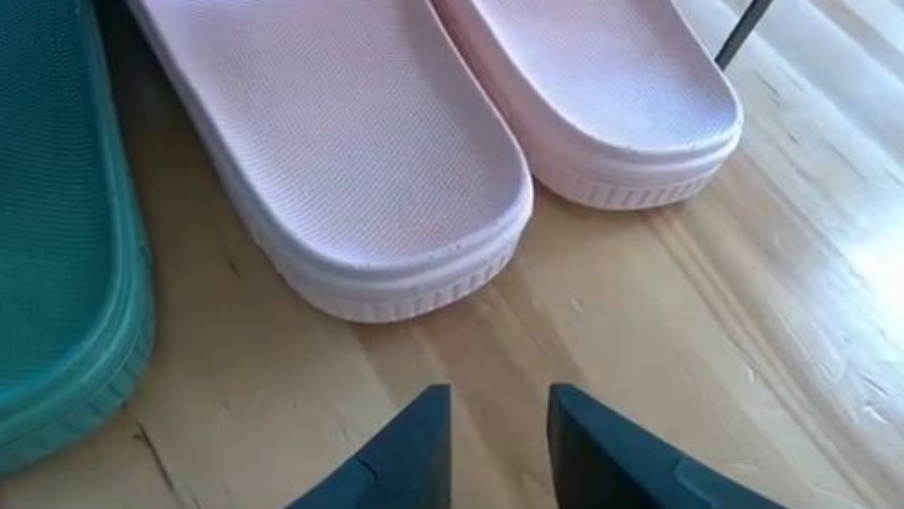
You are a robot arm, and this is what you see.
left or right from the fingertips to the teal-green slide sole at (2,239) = left
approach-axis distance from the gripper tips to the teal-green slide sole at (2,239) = 3.2 centimeters
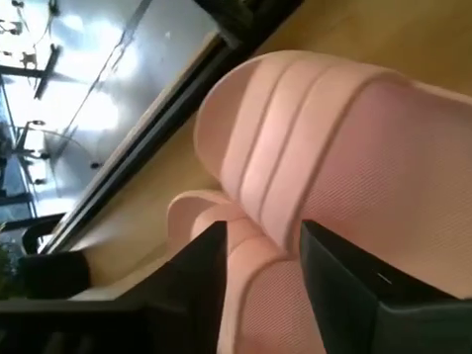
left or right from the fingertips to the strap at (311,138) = right
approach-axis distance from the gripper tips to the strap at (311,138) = 5.9 centimeters
